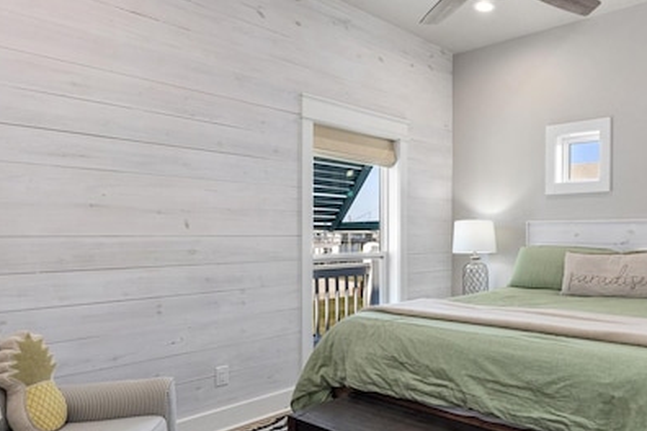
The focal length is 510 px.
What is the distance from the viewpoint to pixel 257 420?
3.26m

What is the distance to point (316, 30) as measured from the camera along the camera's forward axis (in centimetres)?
365

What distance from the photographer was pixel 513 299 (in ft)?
10.2

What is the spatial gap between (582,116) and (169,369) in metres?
3.44

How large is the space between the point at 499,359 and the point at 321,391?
1004mm

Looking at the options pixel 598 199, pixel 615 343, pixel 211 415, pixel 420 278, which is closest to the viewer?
pixel 615 343

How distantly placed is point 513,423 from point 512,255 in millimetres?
2663

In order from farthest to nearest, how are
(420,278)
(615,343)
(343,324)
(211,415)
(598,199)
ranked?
(420,278) > (598,199) > (211,415) > (343,324) > (615,343)

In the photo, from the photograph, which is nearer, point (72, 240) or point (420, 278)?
point (72, 240)

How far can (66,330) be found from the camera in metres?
2.59

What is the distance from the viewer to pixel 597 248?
11.7 feet

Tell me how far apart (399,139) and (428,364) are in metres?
2.46

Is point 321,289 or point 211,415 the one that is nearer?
point 211,415

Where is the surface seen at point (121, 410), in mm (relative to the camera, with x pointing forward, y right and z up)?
(2135, -778, -772)

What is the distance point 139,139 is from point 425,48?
2690 mm

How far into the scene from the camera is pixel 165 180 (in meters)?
2.93

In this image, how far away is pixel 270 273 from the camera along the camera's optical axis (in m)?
3.36

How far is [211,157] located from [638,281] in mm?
2687

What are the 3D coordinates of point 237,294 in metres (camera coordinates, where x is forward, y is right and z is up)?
(3.21, -0.50, -0.48)

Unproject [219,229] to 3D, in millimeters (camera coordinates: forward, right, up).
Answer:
(3125, -588, -86)

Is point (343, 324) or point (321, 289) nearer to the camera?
point (343, 324)

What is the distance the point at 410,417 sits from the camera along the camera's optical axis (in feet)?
6.78

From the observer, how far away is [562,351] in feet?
5.83
